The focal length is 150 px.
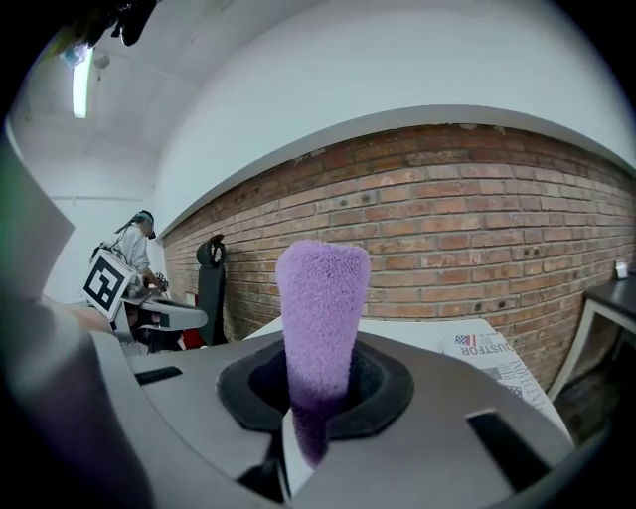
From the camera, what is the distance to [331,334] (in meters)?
0.061

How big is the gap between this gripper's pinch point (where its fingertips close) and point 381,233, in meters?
0.470

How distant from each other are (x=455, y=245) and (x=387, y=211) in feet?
0.859

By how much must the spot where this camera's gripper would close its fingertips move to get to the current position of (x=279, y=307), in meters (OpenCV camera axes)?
(-0.193, 0.225, 0.617)

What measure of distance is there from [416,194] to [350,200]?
23.7cm

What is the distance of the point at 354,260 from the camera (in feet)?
0.217

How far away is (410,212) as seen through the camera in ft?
1.483

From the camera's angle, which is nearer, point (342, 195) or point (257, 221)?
point (342, 195)

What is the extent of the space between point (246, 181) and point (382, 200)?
732mm

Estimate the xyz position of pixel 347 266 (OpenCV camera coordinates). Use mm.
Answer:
(12, 6, 65)

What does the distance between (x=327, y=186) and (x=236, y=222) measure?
0.600 meters

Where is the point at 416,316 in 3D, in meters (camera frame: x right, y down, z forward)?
(0.351, 0.229, 0.460)

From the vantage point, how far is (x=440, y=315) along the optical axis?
42.3 cm

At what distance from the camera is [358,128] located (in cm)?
41.5

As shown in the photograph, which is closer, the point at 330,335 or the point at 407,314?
the point at 330,335

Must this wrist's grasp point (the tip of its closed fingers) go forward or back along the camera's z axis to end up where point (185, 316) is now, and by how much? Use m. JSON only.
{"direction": "forward", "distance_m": 0.059}

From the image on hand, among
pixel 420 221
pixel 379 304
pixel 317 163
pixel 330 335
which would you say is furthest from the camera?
pixel 317 163

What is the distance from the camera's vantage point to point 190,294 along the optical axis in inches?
50.92

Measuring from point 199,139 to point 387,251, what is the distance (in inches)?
58.39

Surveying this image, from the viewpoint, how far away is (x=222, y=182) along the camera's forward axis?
26.31 inches

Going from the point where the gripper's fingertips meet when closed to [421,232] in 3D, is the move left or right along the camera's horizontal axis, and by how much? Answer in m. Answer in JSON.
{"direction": "right", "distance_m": 0.350}

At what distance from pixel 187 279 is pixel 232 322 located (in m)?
0.887

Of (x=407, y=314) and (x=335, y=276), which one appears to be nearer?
(x=335, y=276)

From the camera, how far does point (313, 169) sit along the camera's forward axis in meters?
0.590

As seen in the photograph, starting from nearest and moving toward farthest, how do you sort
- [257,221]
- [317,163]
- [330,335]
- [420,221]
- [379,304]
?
[330,335], [420,221], [379,304], [317,163], [257,221]

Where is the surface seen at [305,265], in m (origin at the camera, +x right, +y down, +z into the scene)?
(-0.006, 0.006, 0.069)

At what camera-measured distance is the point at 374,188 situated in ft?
1.634
